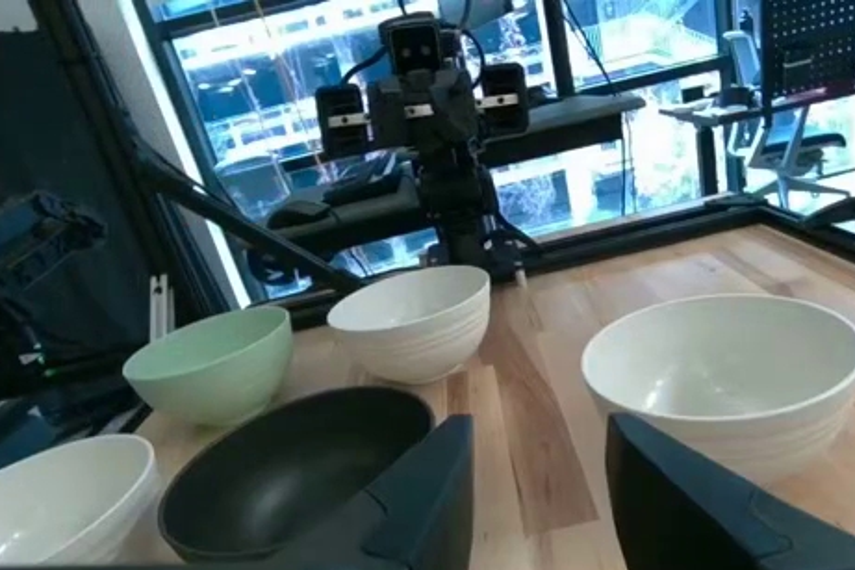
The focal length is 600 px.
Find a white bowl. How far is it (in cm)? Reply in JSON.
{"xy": [731, 368], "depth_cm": 40.5}
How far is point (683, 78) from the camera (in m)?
3.541
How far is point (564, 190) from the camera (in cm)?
338.6
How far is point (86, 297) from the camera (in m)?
2.887
